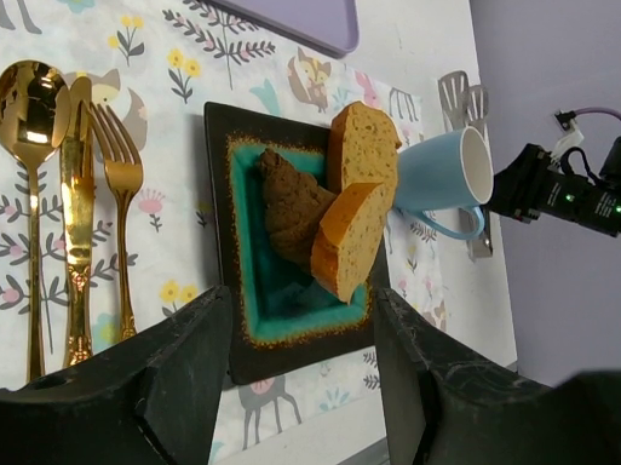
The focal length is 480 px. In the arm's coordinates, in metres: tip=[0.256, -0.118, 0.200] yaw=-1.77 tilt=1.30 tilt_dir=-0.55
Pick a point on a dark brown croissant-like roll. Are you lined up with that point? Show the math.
Dark brown croissant-like roll: at (292, 197)
Going straight down, the gripper lands at: (55, 325)
Error right in the picture: about 0.142 m
Error up in the picture: about 0.104 m
Picture right, in the arm's axes = (cos(yaw), sin(yaw)) = (cos(-1.77), sin(-1.77)) = (-0.198, -0.980)
Picture up, in the arm's axes = (-sin(yaw), cos(yaw)) = (0.980, -0.198)
Move = error right * picture right + error up * picture up = 0.142 * (-0.198, -0.980) + 0.104 * (0.980, -0.198) = (0.074, -0.160) m
New position = tip + move = (0.256, -0.118) + (0.074, -0.160) = (0.330, -0.278) m
Length of the move = sqrt(0.074^2 + (-0.160)^2) = 0.176 m
Lined up (within 0.02 m)? 0.176 >= 0.02, so no
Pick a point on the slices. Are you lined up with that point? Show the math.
Slices: at (350, 240)
Going straight down, the gripper lands at: (55, 325)
Error right in the picture: about 0.158 m
Error up in the picture: about 0.066 m
Picture right, in the arm's axes = (cos(yaw), sin(yaw)) = (cos(-1.77), sin(-1.77)) = (-0.198, -0.980)
Picture up, in the arm's axes = (-sin(yaw), cos(yaw)) = (0.980, -0.198)
Move = error right * picture right + error up * picture up = 0.158 * (-0.198, -0.980) + 0.066 * (0.980, -0.198) = (0.033, -0.168) m
New position = tip + move = (0.256, -0.118) + (0.033, -0.168) = (0.289, -0.286) m
Length of the move = sqrt(0.033^2 + (-0.168)^2) = 0.171 m
Lined up (within 0.02 m)? 0.171 >= 0.02, so no
